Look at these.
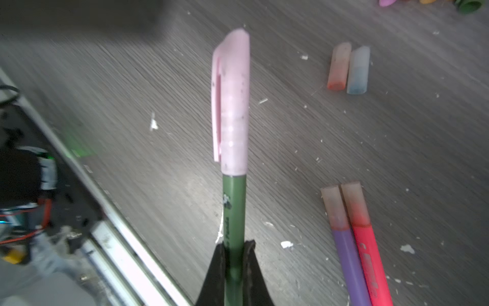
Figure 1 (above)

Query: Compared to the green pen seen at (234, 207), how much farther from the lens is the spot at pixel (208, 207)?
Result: Around 4.4in.
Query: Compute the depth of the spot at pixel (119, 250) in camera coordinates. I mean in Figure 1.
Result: Around 8.0in.
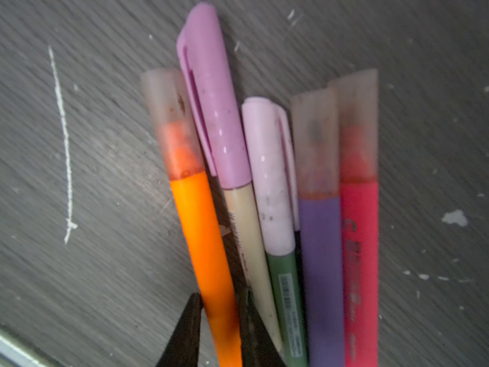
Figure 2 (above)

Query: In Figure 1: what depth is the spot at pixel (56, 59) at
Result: Around 9.2in.
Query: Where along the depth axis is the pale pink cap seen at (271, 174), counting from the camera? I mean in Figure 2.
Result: Around 3.1in.
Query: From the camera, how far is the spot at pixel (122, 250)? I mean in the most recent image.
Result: Around 3.7in.
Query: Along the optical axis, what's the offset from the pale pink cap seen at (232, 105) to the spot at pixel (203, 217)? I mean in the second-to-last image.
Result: Around 4.6in.
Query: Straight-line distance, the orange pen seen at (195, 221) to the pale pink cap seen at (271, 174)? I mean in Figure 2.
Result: Around 1.3in.
